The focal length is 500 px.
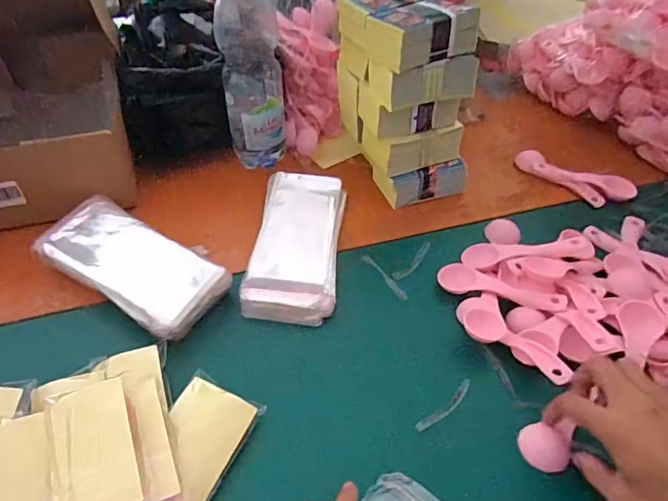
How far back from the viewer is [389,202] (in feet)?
1.91

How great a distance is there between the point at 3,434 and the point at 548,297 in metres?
0.46

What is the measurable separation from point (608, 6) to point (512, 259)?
349mm

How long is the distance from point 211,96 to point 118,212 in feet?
0.58

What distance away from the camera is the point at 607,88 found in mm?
678

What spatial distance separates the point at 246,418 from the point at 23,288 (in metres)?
0.28

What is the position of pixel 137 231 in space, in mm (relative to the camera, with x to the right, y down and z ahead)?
(-196, -19, 486)

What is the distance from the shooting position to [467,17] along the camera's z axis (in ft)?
1.59

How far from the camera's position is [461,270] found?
508 mm

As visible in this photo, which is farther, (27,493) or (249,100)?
(249,100)

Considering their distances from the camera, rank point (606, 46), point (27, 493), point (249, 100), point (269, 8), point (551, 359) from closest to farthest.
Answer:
point (27, 493), point (551, 359), point (269, 8), point (249, 100), point (606, 46)

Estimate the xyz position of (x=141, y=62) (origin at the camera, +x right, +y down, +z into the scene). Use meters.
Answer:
(-0.231, -0.225, 0.585)

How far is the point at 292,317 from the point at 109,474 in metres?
0.20

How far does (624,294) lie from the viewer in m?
0.49

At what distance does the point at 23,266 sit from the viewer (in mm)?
507

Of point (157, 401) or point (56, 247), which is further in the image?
point (56, 247)

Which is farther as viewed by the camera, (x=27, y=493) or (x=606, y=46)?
(x=606, y=46)

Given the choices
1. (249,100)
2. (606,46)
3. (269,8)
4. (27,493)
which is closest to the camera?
(27,493)

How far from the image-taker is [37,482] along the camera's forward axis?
0.33 metres

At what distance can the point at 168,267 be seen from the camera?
0.46 m

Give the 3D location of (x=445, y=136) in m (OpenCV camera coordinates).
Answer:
(0.121, -0.125, 0.560)

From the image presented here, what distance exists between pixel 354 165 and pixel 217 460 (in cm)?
39.2

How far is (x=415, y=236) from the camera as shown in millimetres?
567
